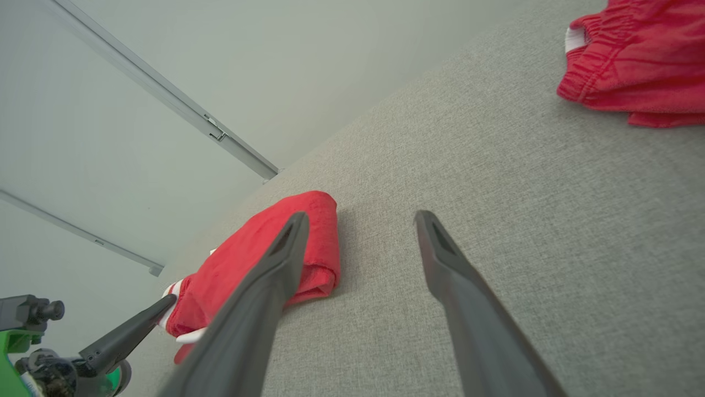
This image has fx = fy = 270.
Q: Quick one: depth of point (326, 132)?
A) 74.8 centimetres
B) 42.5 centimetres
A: A
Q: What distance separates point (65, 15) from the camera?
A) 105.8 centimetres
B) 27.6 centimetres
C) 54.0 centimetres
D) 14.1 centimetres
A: C
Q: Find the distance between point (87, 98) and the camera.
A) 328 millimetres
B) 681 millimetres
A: B
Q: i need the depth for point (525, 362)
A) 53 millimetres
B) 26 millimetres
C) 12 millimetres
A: A
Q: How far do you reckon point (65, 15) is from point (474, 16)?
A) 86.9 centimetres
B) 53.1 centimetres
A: A
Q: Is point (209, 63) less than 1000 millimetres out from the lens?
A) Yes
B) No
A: A
